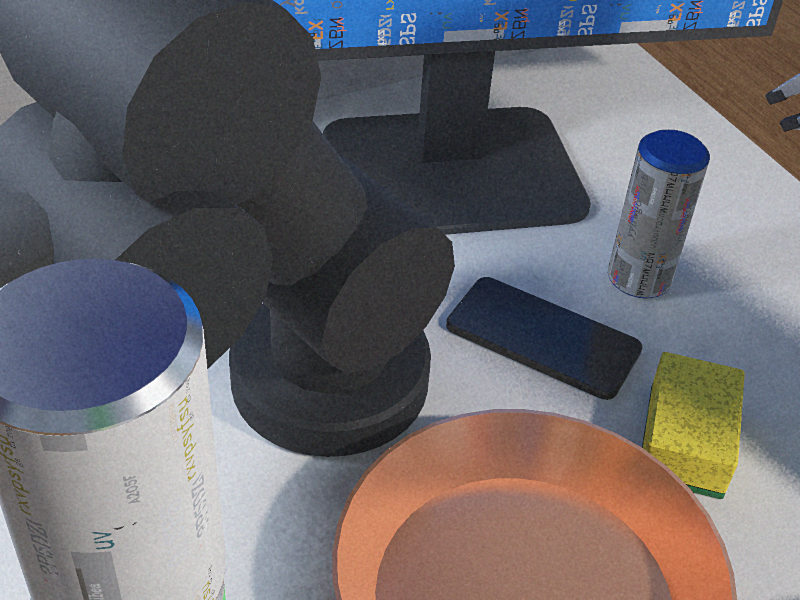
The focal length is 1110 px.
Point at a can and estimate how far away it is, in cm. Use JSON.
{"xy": [657, 212], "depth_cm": 83.2}
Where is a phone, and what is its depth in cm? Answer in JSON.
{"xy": [545, 337], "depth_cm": 84.7}
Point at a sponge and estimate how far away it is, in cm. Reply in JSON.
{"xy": [696, 421], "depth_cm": 75.3}
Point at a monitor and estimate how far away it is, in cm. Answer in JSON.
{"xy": [456, 87], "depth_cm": 94.7}
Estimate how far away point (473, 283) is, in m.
0.899
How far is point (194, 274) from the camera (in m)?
0.532
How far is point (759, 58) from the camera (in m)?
2.799
